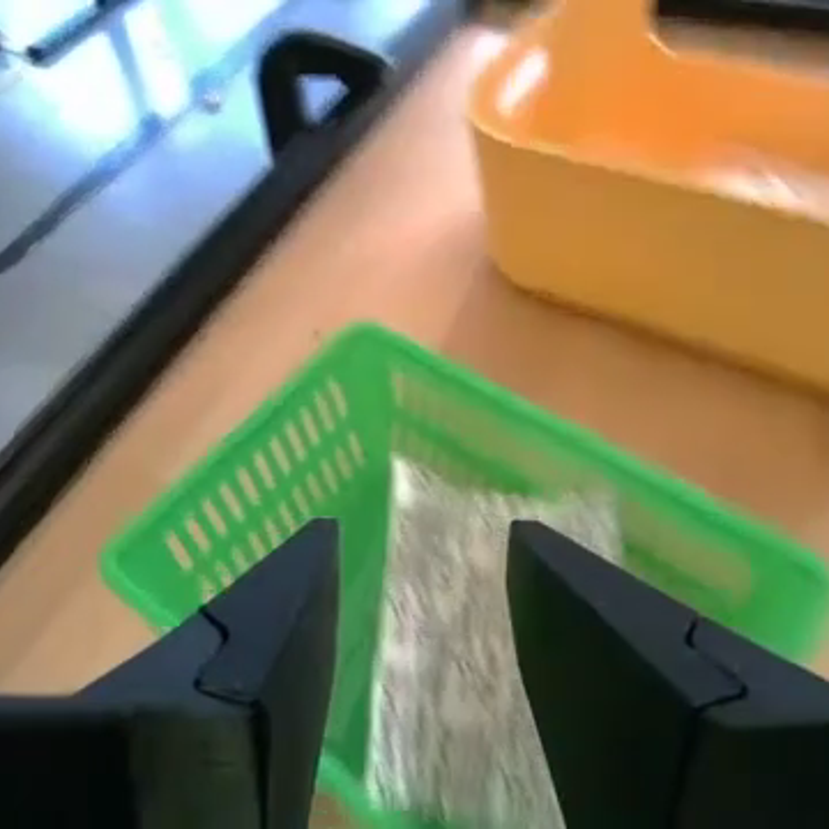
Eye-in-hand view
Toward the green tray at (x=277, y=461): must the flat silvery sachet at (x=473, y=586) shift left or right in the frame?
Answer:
left
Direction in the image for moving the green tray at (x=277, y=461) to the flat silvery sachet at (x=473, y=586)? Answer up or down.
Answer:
down
